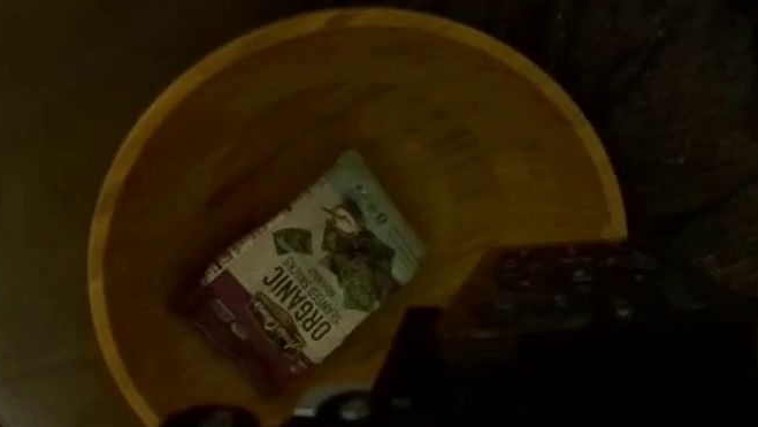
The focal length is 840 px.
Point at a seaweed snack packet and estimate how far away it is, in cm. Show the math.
Location: (315, 269)
Edges: (224, 351), (389, 199)
Size in pixels = sqrt((389 - 224)**2 + (351 - 199)**2) = 224 px
True size ~ 13.6 cm
Depth = focal length * true size / size in pixels = 840 * 13.6 / 224 = 51.0 cm
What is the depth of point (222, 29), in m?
0.53
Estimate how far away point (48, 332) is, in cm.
55.9
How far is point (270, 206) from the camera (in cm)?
52.3
